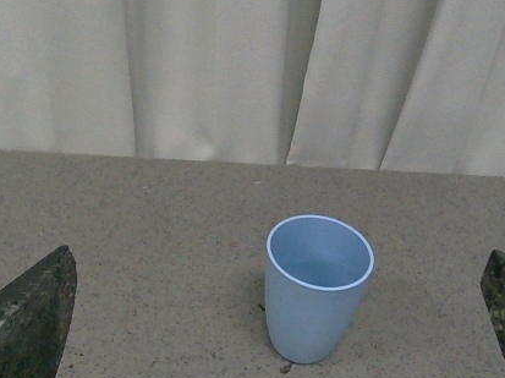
[request] Check the length of the blue cup at column 322, row 259. Report lengths in millimetres.
[reply] 114 mm
[request] How wide is the blue cup at column 322, row 259, so I know how far to open the claw? Report lengths in millimetres.
[reply] 73 mm
